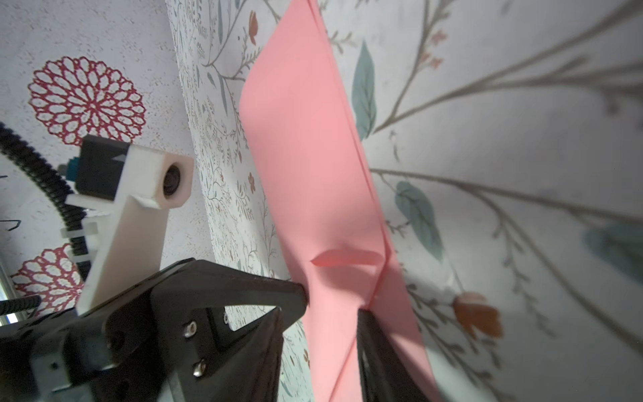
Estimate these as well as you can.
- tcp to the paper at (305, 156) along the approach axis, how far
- About 4.5 centimetres.
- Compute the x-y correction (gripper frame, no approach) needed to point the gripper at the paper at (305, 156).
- 0.5 centimetres to the left, 5.4 centimetres up.
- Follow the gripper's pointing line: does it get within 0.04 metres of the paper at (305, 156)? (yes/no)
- No.
